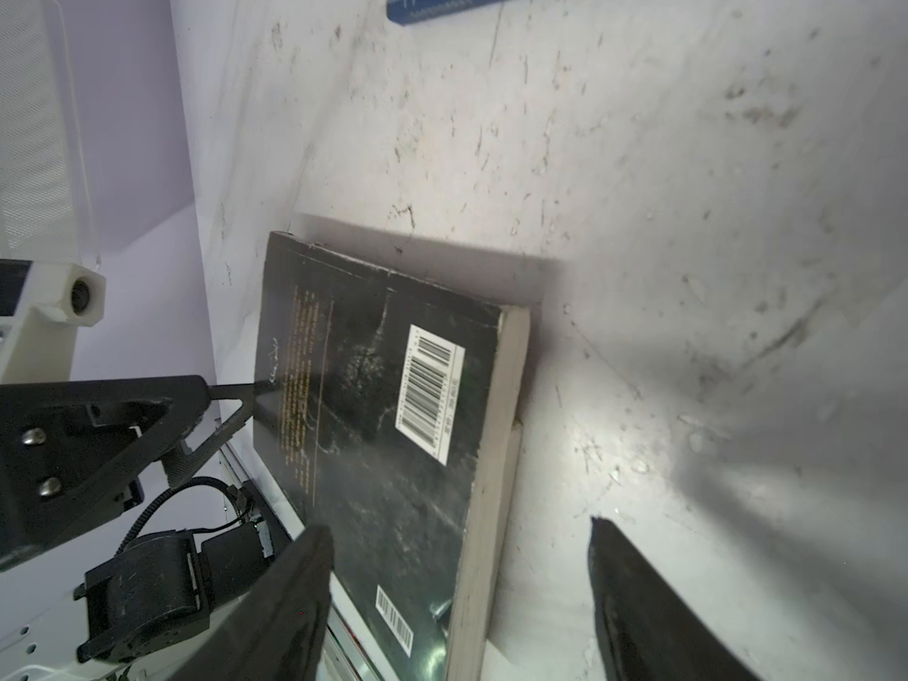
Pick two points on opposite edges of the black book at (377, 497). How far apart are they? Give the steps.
Physical span: about 14.3 cm
Edges: (366, 623), (399, 273)
Apparent span = sqrt((399 - 366)^2 + (623 - 273)^2) = 352 px
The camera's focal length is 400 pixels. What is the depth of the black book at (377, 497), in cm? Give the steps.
Depth = focal length * physical span / apparent span = 400 * 14.3 / 352 = 16.2 cm
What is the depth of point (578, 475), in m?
0.13
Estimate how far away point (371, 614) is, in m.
0.17
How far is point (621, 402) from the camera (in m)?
0.11
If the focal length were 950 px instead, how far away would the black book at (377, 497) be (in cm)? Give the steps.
Depth = focal length * physical span / apparent span = 950 * 14.3 / 352 = 38.6 cm
